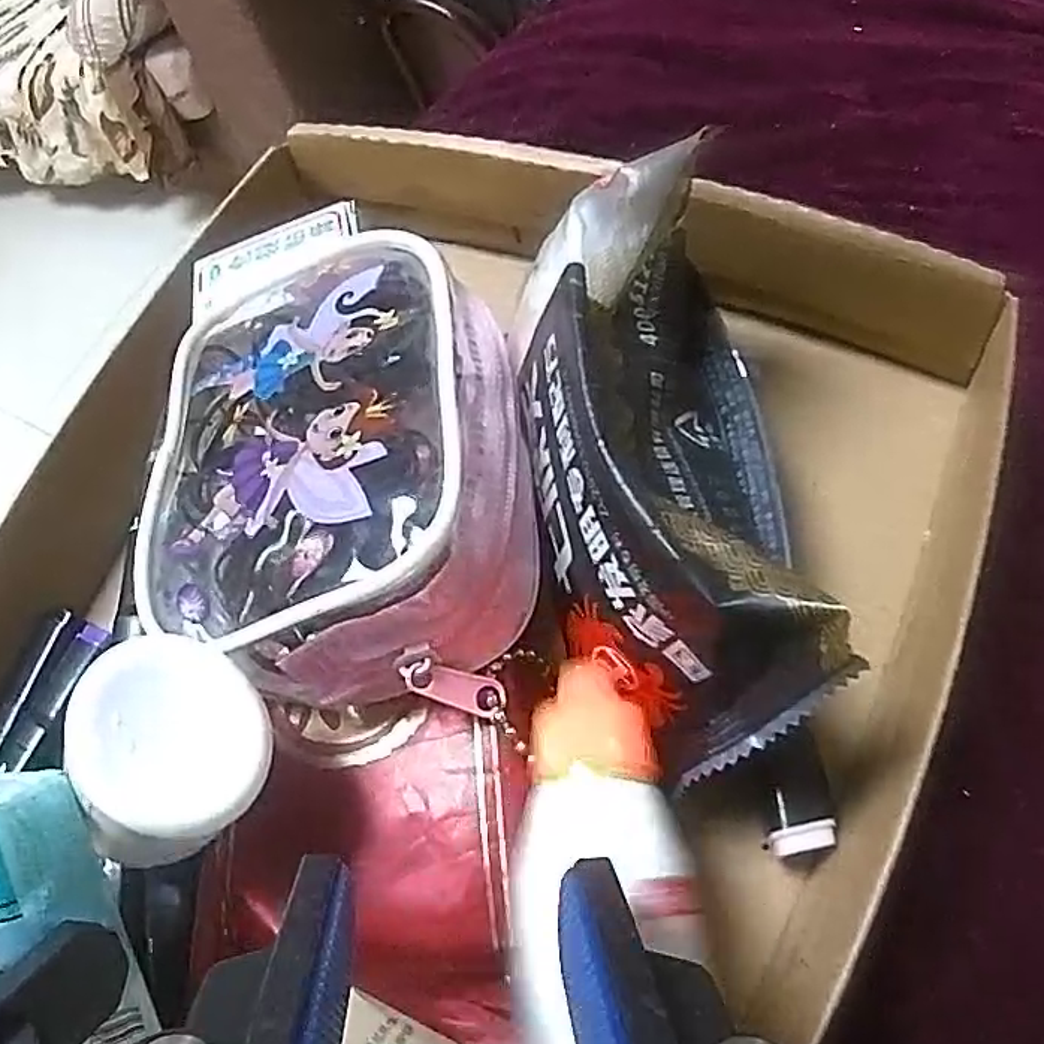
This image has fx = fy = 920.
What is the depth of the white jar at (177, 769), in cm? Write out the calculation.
Actual size ≈ 3.5 cm
Opposite edges: (124, 643), (209, 843)
Size in the image = √((209 − 124)² + (843 − 643)²) = 217 px
Distance from the camera = focal length × actual size ÷ size in the image = 920 × 3.5 ÷ 217 = 14.8 cm
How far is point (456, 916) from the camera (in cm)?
16.3
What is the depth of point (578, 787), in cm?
15.5
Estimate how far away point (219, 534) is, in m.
0.169
